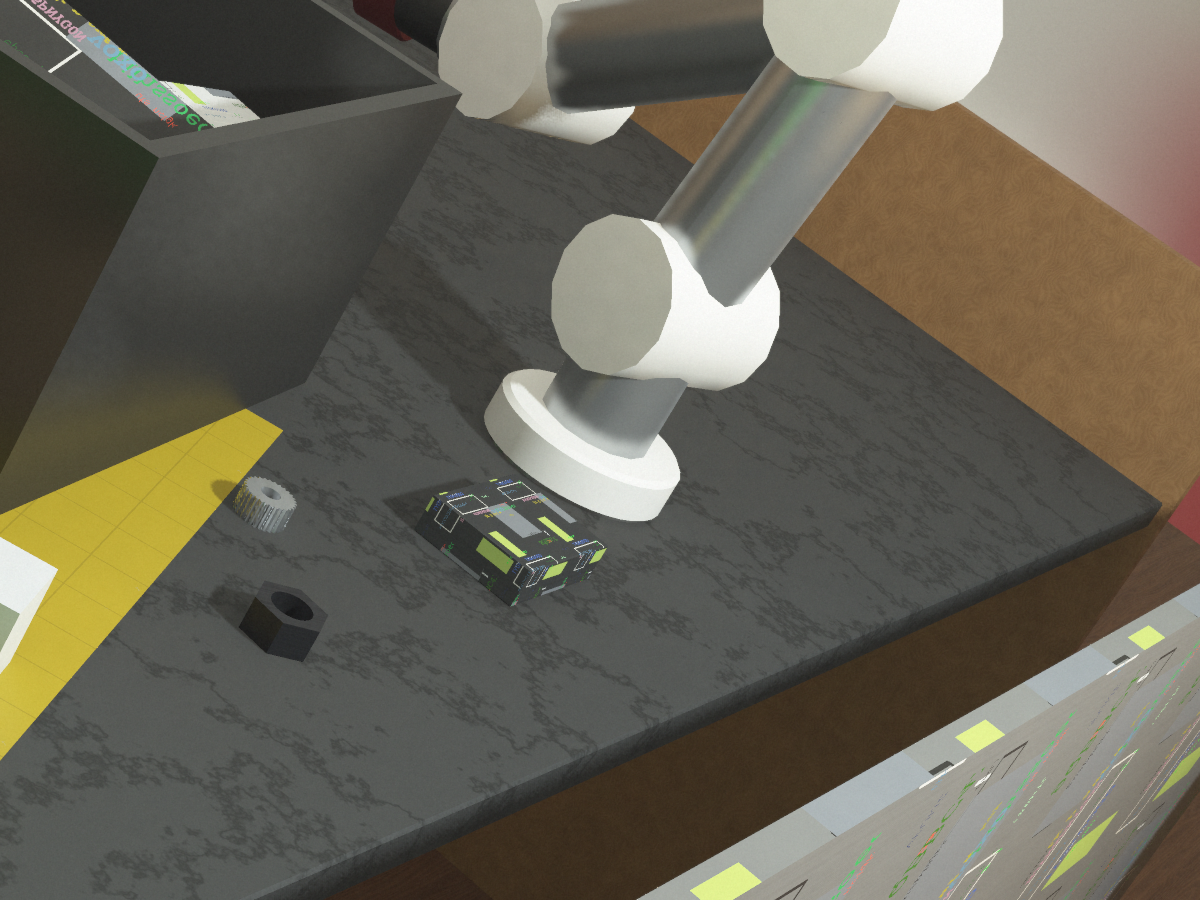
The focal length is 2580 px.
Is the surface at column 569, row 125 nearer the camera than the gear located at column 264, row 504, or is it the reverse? The gear located at column 264, row 504 sits closer.
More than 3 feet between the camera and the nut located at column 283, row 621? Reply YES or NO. YES
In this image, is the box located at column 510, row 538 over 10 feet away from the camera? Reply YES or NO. NO
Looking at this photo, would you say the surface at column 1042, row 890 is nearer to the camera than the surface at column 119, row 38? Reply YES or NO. NO
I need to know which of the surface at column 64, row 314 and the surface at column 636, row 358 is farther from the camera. The farther one is the surface at column 636, row 358.
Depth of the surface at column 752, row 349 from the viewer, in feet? About 5.7 feet from the camera.
